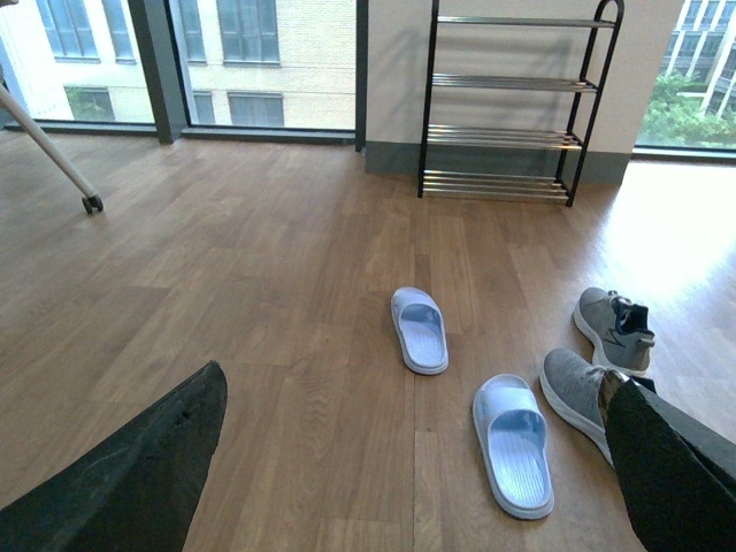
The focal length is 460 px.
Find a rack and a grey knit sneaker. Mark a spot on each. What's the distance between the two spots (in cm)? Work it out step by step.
Rack: at (547, 189), depth ≈ 156.3 cm
Grey knit sneaker: at (614, 322), depth ≈ 82.2 cm
Offset in the image plane ≈ 42.8 cm
Depth offset = 156.3 - 82.2 = 74.1 cm
Total distance = sqrt(offset in the image plane^2 + depth offset^2) = sqrt(42.8^2 + 74.1^2) = 85.6 cm
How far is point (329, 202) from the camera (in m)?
1.488
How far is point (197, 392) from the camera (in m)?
0.088
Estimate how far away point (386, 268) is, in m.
1.123
